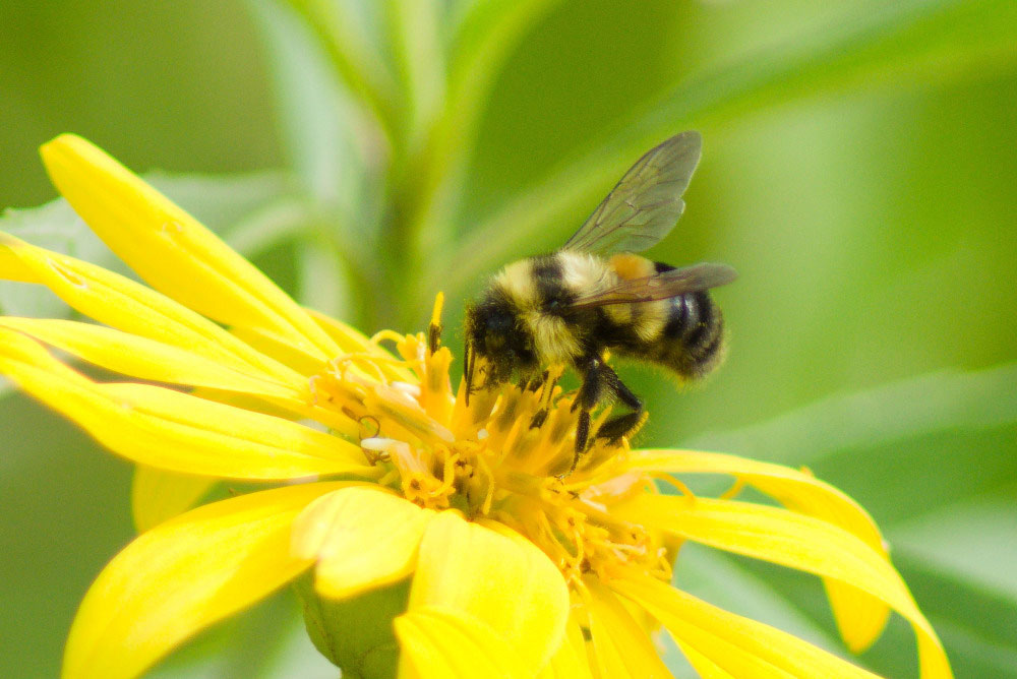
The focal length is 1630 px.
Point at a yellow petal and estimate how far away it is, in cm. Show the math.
Location: (172, 246)
Opposite edges: (42, 148), (326, 358)
Size in the image = sqrt((326 - 42)^2 + (358 - 148)^2) = 353 px
Actual size ≈ 1.5 cm
Distance = focal length * actual size / size in the image = 1630 * 1.5 / 353 = 6.9 cm
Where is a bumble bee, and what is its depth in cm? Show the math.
Location: (604, 299)
Opposite edges: (467, 396), (699, 156)
Size in the image = sqrt((699 - 467)^2 + (396 - 156)^2) = 334 px
Actual size ≈ 1.6 cm
Distance = focal length * actual size / size in the image = 1630 * 1.6 / 334 = 7.8 cm
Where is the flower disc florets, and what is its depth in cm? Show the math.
Location: (494, 453)
Opposite edges: (330, 362), (668, 557)
Size in the image = sqrt((668 - 330)^2 + (557 - 362)^2) = 390 px
Actual size ≈ 1.7 cm
Distance = focal length * actual size / size in the image = 1630 * 1.7 / 390 = 7.1 cm
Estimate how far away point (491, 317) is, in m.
0.075
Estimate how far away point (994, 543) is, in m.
0.095
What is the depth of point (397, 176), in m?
0.095
